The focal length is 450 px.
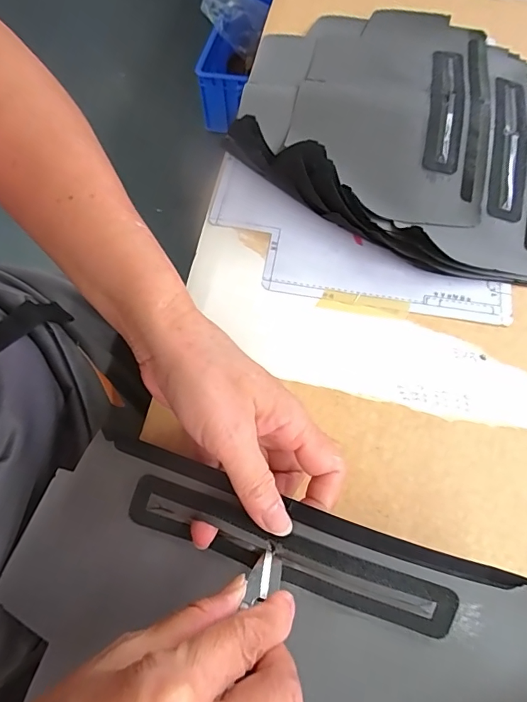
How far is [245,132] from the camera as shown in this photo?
15.07 inches

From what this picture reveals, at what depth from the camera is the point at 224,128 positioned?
4.828ft

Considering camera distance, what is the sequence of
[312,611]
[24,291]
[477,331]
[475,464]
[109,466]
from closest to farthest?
[312,611] < [109,466] < [475,464] < [477,331] < [24,291]

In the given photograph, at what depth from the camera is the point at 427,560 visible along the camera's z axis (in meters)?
0.225

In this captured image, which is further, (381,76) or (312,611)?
(381,76)

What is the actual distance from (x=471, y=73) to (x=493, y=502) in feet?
1.310

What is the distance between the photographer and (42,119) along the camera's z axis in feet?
0.828

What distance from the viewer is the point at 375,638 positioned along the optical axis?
0.235 m

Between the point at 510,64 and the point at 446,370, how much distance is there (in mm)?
349

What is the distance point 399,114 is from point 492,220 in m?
0.127

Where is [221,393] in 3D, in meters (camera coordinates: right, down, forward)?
(-0.021, 0.021, 0.222)

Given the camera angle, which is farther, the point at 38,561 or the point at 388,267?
the point at 388,267

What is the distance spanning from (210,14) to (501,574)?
64.80 inches

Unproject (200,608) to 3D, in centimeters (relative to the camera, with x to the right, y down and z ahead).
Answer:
(-2.9, 11.7, 20.6)

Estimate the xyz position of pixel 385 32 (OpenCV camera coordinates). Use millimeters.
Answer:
(131, -341, 489)

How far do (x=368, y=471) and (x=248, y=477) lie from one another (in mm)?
103

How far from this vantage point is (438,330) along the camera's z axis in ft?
1.127

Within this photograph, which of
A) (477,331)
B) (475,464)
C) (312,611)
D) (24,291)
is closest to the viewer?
(312,611)

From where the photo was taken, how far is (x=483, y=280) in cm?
35.7

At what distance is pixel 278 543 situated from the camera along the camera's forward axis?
244 millimetres

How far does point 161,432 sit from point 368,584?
0.157 meters

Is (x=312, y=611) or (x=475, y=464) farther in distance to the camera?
(x=475, y=464)

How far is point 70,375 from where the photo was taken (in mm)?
365
